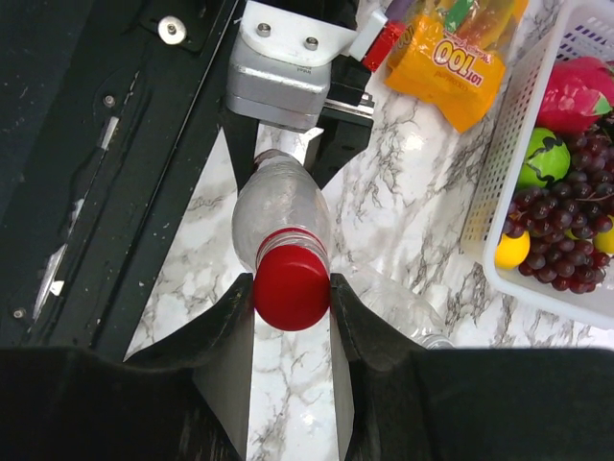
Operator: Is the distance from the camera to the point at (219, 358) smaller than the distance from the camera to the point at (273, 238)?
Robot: yes
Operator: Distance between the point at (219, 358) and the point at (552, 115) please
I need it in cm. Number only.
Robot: 51.1
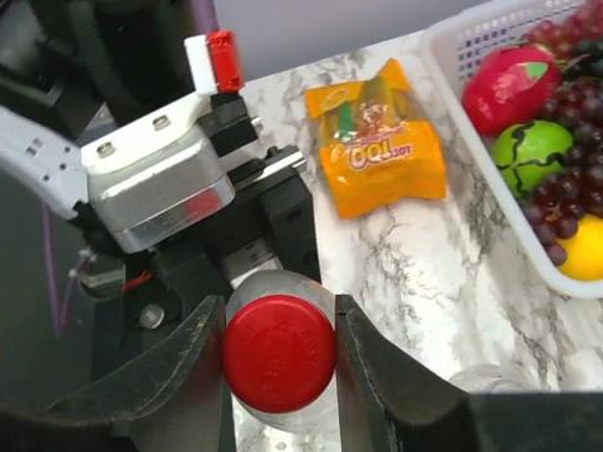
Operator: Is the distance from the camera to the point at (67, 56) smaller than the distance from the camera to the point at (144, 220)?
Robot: no
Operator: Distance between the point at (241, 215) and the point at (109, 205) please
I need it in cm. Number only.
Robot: 7.6
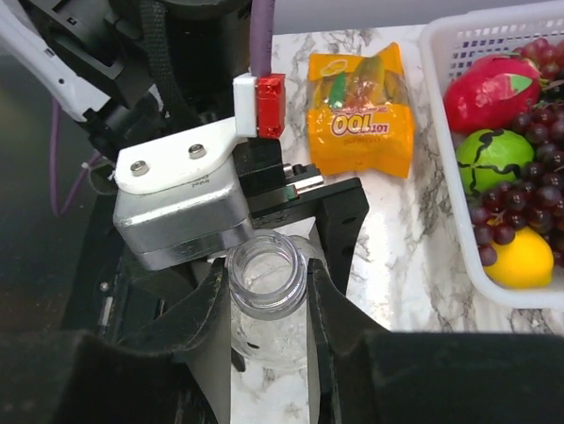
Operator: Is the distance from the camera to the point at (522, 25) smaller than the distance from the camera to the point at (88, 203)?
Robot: yes
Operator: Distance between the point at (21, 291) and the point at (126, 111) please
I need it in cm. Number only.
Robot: 29.3
